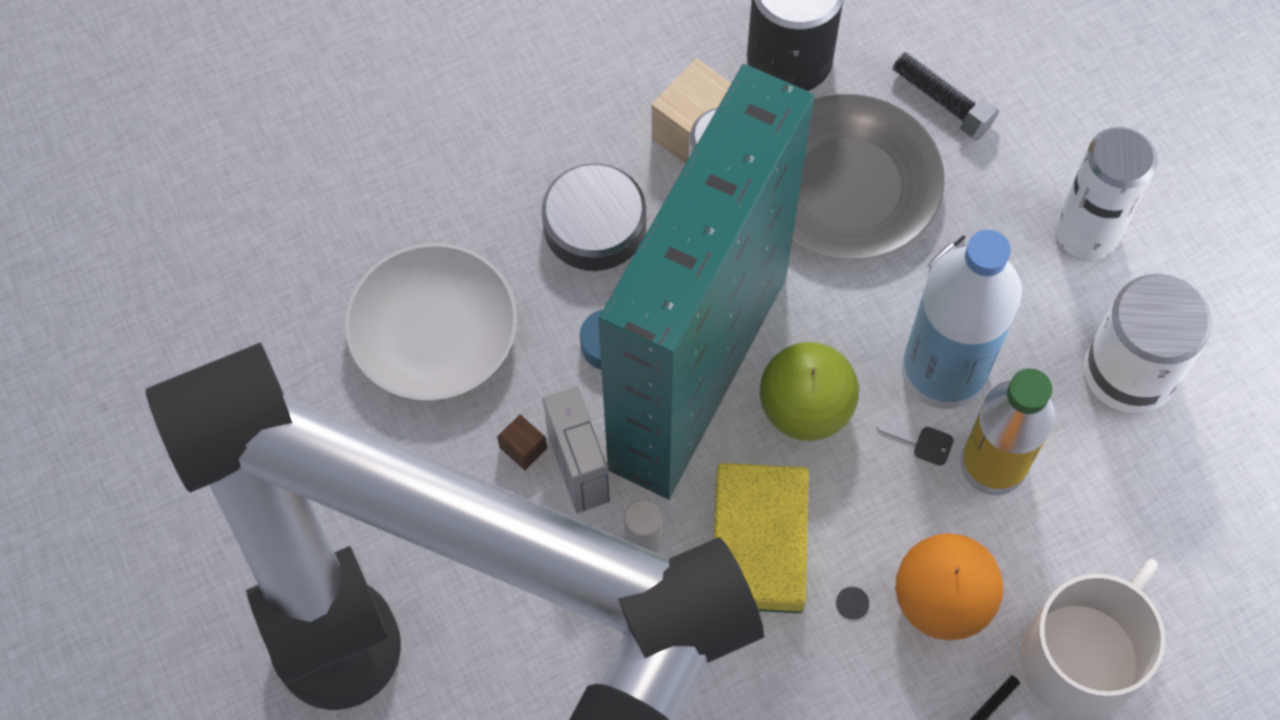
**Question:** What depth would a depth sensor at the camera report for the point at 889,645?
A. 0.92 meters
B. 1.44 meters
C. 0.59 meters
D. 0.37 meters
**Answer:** B.

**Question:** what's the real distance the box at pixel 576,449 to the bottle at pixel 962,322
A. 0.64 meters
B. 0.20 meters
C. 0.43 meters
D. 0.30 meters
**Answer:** D.

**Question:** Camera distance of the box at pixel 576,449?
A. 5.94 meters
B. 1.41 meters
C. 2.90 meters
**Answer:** B.

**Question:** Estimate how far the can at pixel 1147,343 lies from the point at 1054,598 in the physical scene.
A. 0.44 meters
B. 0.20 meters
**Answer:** B.

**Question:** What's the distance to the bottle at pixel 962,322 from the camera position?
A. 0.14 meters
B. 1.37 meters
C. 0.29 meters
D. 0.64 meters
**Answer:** B.

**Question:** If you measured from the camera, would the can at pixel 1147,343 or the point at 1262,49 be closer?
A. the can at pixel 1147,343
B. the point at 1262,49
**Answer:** A.

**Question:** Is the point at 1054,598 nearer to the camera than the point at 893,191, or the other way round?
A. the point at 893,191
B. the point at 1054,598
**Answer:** B.

